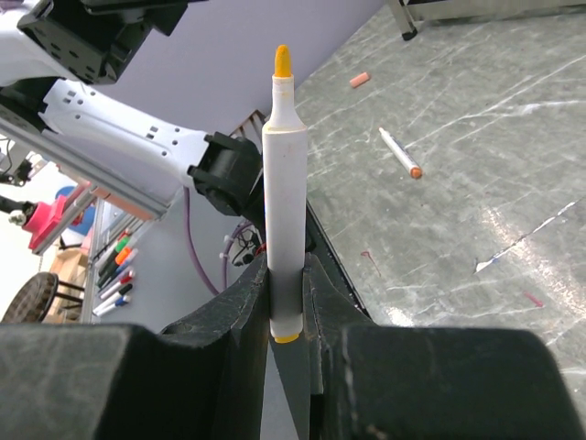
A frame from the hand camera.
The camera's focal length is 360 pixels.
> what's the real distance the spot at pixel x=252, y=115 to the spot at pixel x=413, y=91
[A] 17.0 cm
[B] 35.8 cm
[B] 35.8 cm
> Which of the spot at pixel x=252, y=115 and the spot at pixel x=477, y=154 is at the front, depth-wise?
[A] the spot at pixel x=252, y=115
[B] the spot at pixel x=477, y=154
[B] the spot at pixel x=477, y=154
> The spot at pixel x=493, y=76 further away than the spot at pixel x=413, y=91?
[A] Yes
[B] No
[B] No
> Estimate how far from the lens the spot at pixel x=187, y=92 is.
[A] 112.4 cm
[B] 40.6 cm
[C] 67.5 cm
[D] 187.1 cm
[C] 67.5 cm
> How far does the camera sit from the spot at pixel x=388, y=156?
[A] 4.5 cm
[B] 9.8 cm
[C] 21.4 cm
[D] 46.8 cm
[D] 46.8 cm
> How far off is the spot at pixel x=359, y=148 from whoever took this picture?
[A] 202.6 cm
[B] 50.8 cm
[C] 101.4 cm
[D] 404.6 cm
[B] 50.8 cm
